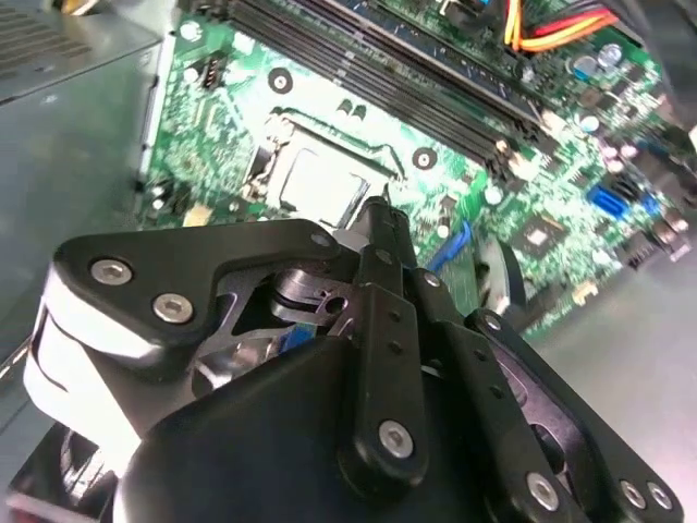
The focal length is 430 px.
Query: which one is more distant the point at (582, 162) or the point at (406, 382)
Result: point at (582, 162)
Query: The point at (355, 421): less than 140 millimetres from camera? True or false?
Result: true
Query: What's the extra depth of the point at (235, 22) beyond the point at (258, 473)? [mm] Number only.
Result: 119
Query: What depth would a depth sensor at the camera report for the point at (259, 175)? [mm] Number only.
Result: 222
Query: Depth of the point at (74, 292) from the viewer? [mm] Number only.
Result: 66
